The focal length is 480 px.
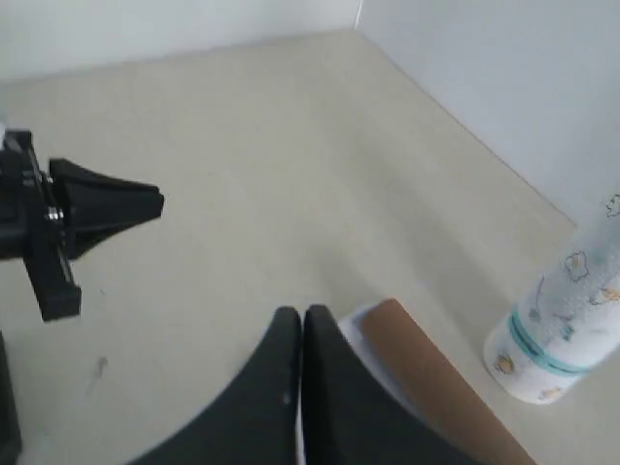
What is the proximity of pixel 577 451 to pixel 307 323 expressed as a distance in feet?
1.56

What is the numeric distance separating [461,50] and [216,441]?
2.598ft

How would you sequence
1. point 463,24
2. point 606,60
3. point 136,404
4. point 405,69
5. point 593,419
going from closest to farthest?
point 136,404 → point 593,419 → point 606,60 → point 463,24 → point 405,69

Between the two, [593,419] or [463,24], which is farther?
[463,24]

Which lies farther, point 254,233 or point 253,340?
point 254,233

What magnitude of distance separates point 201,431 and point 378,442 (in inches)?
0.95

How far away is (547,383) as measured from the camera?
46.3 cm

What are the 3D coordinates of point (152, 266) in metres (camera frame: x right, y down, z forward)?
(-0.174, 0.038, 0.535)

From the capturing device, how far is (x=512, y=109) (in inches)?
27.72

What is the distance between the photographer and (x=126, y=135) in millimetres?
669

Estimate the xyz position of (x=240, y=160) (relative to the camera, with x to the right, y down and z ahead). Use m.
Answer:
(-0.098, -0.101, 0.670)

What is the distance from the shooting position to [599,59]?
577mm

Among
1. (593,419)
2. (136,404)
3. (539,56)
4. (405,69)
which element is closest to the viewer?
(136,404)

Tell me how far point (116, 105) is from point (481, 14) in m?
0.55

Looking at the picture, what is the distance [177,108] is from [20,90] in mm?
224

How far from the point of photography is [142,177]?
24.47 inches

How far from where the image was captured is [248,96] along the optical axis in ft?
2.54

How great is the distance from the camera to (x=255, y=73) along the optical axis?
821 millimetres

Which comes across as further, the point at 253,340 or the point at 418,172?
the point at 418,172

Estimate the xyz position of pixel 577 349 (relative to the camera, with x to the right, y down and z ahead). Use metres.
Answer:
(0.229, 0.100, 0.421)

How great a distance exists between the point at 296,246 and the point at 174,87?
366mm

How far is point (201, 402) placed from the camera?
0.45 metres

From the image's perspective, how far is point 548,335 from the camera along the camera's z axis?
0.43 meters
